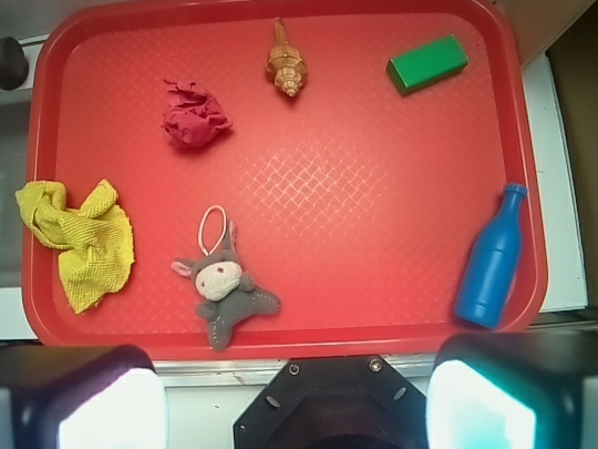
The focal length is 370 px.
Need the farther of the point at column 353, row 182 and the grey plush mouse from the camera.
The point at column 353, row 182 is further away.
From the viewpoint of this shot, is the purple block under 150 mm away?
No purple block in view, so I can't say.
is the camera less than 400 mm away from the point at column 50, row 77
yes
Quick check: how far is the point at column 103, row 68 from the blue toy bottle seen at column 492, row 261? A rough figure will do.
Best guess: 357 mm.
